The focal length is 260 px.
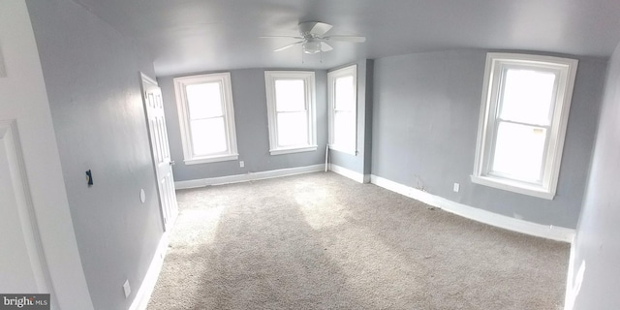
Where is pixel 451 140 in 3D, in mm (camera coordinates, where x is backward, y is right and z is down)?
(-3531, 1927, -191)

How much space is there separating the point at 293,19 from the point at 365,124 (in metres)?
2.97

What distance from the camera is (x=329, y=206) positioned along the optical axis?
392 cm

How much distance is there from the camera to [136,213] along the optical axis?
2158mm

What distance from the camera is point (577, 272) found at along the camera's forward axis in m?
1.93

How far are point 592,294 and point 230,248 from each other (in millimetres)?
2832

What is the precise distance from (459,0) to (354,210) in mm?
2810

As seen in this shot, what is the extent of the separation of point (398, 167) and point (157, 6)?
381cm

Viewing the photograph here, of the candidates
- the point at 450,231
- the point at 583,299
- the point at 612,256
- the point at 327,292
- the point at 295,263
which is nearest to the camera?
the point at 612,256

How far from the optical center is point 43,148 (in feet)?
3.18

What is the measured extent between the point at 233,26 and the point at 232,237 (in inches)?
90.3

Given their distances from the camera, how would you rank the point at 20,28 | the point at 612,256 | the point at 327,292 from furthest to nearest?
the point at 327,292
the point at 612,256
the point at 20,28

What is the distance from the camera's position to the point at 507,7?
61.8 inches

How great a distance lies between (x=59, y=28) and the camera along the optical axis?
133 cm

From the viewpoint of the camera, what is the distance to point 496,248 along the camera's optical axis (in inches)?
107

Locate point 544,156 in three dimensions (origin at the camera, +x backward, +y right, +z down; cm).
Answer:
(-289, 261, 2)

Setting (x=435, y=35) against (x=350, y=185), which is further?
(x=350, y=185)

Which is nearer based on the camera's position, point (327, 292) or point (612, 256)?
point (612, 256)

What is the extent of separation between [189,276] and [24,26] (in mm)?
2212

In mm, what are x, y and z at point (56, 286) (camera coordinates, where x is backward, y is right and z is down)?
(-1051, -1024, 530)

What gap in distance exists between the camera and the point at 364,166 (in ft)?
15.9

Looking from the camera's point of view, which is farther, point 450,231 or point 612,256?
point 450,231

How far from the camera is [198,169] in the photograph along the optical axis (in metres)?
5.06
